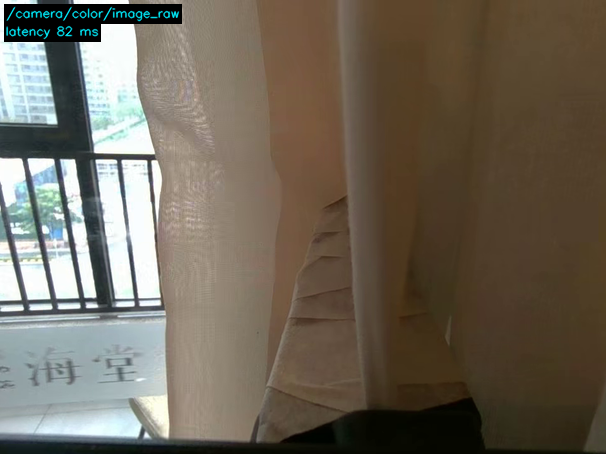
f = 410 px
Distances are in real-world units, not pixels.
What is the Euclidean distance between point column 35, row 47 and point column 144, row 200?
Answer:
about 0.68 m
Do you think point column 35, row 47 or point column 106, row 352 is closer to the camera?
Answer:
point column 35, row 47
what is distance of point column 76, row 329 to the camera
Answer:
about 1.76 m
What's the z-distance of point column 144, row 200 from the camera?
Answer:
about 1.73 m
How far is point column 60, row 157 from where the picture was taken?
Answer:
about 1.67 m
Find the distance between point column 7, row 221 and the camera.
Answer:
about 1.72 m
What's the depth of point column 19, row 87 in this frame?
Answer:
about 1.61 m
